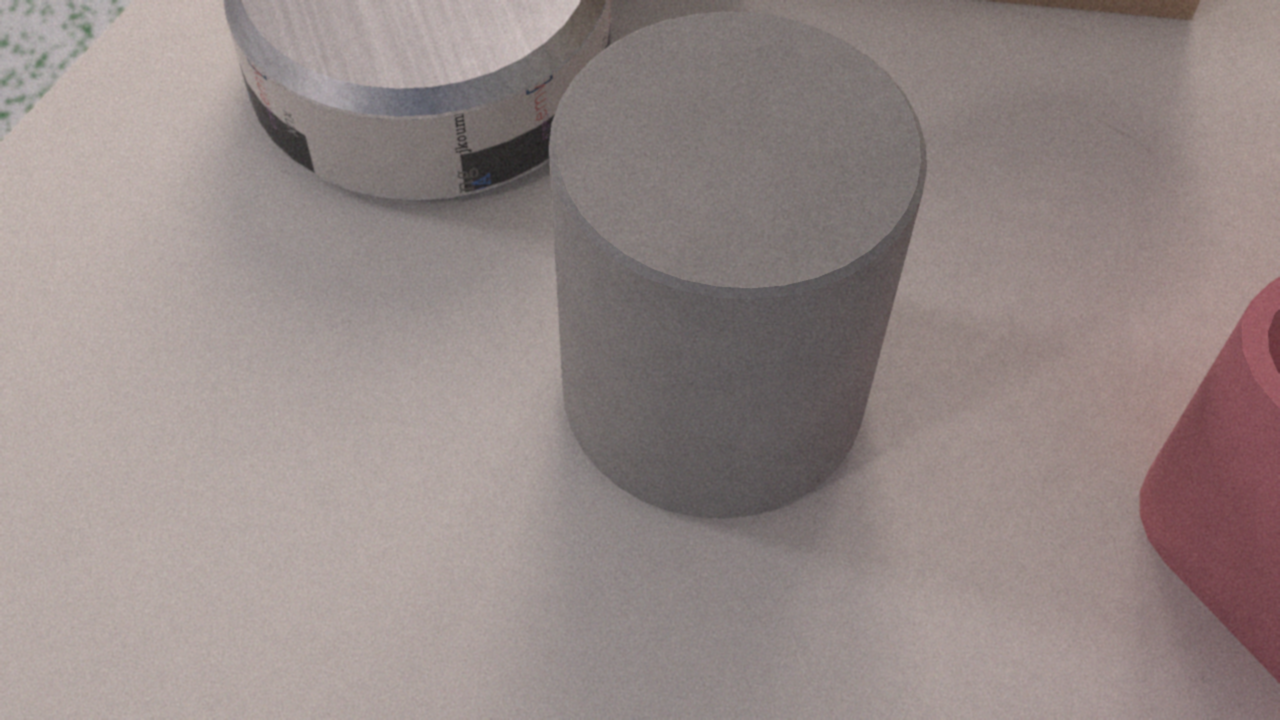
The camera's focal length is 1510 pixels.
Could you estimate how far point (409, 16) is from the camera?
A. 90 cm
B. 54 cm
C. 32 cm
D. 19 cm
C. 32 cm
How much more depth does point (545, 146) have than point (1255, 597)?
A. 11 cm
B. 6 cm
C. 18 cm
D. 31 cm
B. 6 cm
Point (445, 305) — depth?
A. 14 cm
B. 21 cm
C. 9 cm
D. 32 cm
D. 32 cm
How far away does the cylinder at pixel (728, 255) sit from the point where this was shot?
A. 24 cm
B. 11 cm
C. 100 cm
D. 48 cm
A. 24 cm
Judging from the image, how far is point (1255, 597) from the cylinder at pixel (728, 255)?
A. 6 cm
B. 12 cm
B. 12 cm
